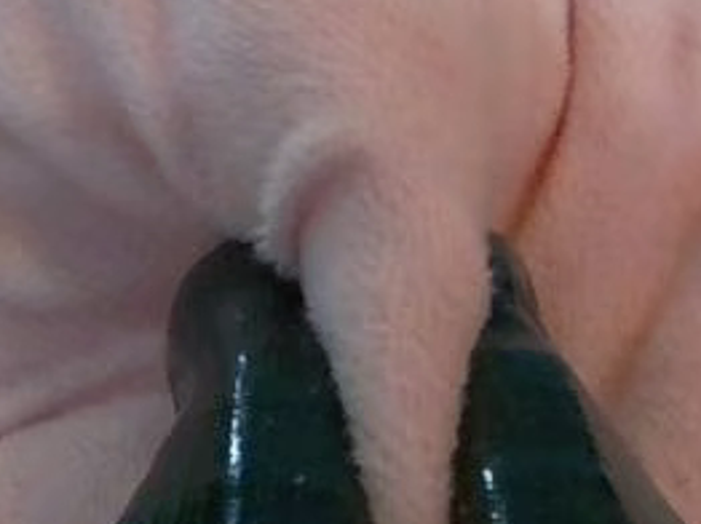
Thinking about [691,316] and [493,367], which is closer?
[493,367]

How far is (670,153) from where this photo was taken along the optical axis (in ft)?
0.38

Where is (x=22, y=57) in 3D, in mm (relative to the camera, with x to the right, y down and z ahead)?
(-29, -18, 94)

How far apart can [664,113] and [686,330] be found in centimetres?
2.7

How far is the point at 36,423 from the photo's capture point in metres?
0.12

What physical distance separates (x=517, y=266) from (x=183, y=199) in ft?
0.10

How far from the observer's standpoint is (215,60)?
0.266ft

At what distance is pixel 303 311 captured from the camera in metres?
0.07

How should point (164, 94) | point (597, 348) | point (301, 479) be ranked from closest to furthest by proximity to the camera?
point (301, 479) < point (164, 94) < point (597, 348)

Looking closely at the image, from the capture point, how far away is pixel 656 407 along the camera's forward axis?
9.9 cm

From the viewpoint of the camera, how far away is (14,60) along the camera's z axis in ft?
0.31

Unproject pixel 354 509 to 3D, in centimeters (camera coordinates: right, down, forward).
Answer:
(0.0, 1.4, 6.2)

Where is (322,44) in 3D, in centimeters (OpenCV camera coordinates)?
(-0.2, -1.5, 7.7)

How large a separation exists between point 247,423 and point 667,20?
0.08m

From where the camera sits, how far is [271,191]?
7.6 cm

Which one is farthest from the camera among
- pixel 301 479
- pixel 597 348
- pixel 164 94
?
pixel 597 348

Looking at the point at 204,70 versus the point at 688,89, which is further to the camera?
the point at 688,89

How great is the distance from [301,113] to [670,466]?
4.6 centimetres

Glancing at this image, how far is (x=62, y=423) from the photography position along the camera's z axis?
121 mm

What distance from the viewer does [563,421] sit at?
0.07 metres

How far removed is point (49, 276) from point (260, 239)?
0.04 metres

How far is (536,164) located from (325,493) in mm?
61

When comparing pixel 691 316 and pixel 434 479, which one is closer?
pixel 434 479
